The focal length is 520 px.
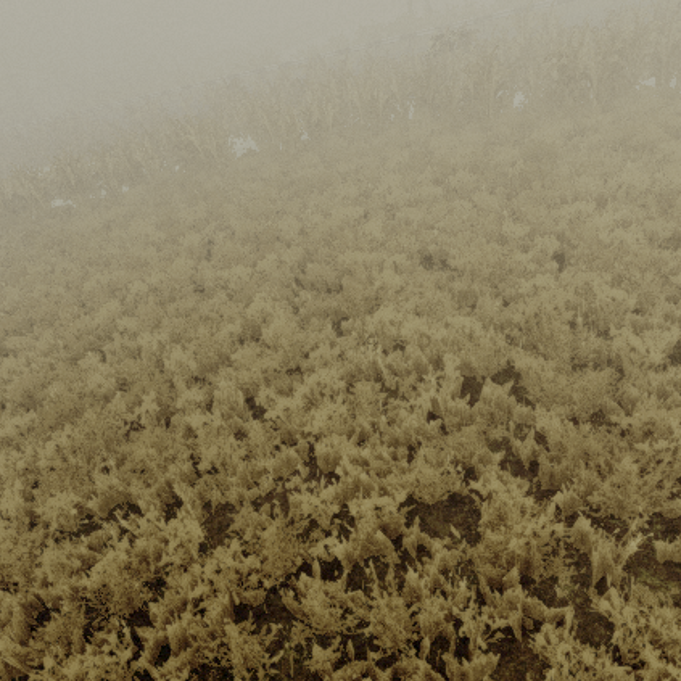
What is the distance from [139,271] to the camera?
36.0ft

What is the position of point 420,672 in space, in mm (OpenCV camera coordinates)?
(534, 2311, 3687)

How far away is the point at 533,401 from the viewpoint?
616cm

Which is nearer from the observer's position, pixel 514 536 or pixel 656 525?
pixel 514 536

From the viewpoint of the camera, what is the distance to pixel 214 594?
14.8 ft

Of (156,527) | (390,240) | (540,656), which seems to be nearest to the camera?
(540,656)

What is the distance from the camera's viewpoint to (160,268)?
34.2 ft

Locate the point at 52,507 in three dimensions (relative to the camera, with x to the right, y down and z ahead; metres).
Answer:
(-3.32, 1.92, 5.50)

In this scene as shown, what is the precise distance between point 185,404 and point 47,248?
384 inches

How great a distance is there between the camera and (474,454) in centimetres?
548

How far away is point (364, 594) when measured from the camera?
179 inches

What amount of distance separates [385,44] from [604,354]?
30.3 metres

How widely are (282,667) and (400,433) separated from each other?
256 centimetres

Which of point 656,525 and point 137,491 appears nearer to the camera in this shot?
point 656,525

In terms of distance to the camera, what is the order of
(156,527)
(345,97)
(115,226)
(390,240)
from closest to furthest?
(156,527) < (390,240) < (115,226) < (345,97)

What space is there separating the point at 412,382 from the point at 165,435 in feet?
10.2

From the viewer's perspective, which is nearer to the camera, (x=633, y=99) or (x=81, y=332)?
(x=81, y=332)

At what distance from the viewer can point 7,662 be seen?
417 centimetres

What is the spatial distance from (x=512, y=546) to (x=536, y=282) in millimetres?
4271

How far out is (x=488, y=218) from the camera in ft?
30.3

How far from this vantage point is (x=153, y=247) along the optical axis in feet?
39.9

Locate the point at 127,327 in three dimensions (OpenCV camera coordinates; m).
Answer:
(-3.79, -0.23, 8.70)

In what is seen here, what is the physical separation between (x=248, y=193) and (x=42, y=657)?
11.6 m
